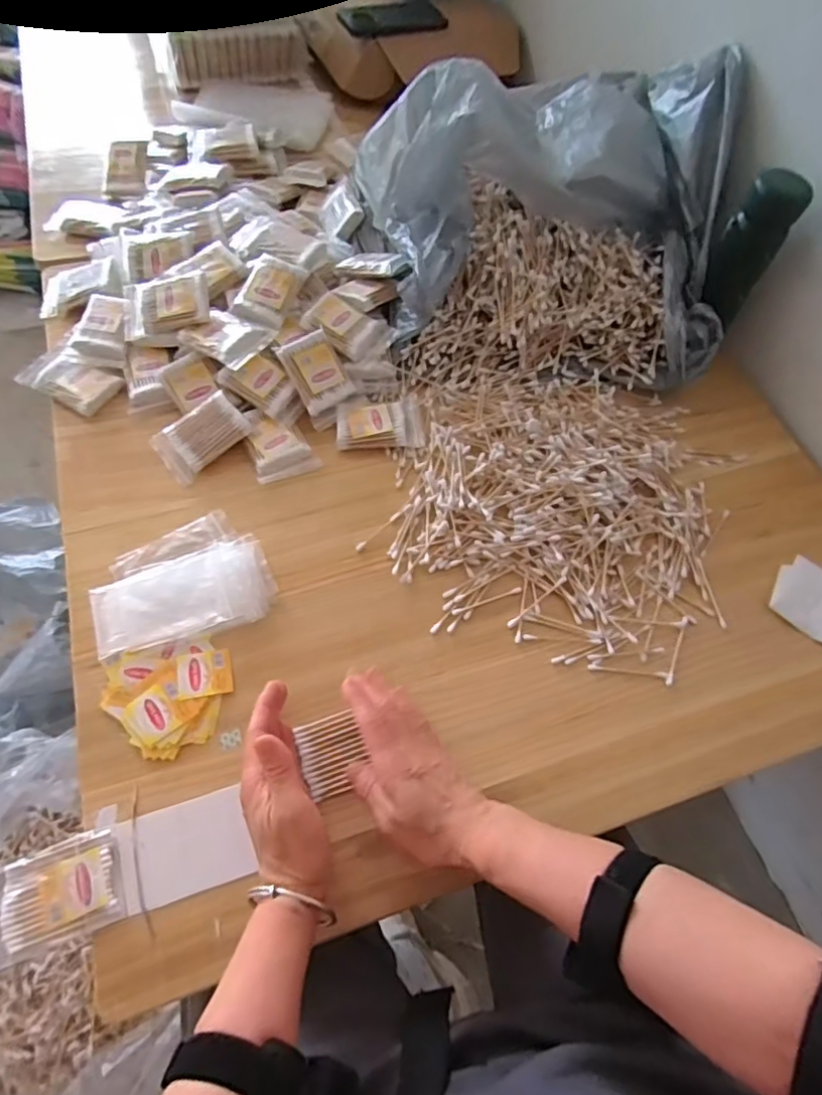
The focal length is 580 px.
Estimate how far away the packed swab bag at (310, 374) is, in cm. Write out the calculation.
Edges: (295, 339), (335, 411)
Real span ≈ 8.2 cm
Span in pixels = √((335 - 295)² + (411 - 339)²) = 82 px
Distance from the camera = focal length · real span / span in pixels = 580 · 8.2 / 82 = 58.0 cm
